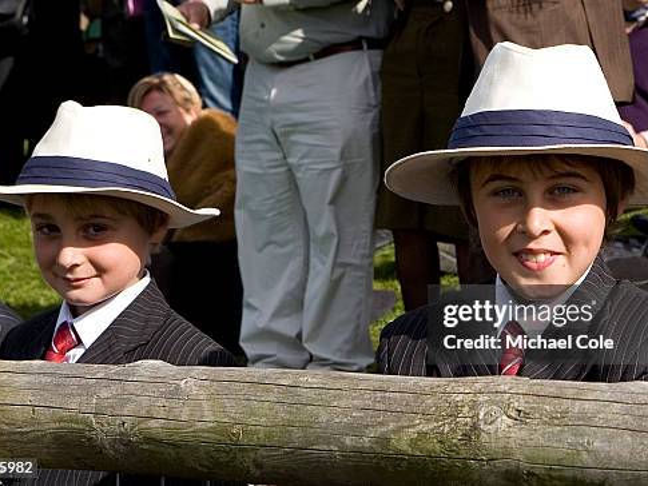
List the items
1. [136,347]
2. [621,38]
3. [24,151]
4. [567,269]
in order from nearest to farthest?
[567,269] < [136,347] < [621,38] < [24,151]

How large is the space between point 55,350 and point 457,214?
3506 millimetres

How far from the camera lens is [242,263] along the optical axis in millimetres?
11833

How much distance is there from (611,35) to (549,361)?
12.6ft

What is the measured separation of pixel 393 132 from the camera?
34.7ft

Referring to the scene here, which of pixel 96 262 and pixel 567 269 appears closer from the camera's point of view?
pixel 567 269

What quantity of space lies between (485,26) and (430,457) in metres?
4.97

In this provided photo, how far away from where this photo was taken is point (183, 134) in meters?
13.0

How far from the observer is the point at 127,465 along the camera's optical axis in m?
5.10

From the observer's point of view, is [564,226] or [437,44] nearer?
[564,226]

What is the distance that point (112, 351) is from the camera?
676 cm

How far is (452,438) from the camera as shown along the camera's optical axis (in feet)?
15.0

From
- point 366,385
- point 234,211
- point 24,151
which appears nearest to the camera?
point 366,385

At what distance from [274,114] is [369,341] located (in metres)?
0.90

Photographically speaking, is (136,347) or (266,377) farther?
(136,347)

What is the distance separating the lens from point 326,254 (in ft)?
36.8

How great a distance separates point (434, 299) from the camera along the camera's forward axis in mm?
6179

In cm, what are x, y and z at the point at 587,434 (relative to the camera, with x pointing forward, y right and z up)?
(442, 38, -27)

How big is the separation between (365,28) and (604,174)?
4992 millimetres

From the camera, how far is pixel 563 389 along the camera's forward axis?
180 inches

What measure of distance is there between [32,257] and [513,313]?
10794 mm

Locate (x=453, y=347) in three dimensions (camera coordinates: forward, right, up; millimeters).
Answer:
(5782, 242, -196)

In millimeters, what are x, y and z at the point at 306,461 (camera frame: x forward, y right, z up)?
(4796, -27, -339)
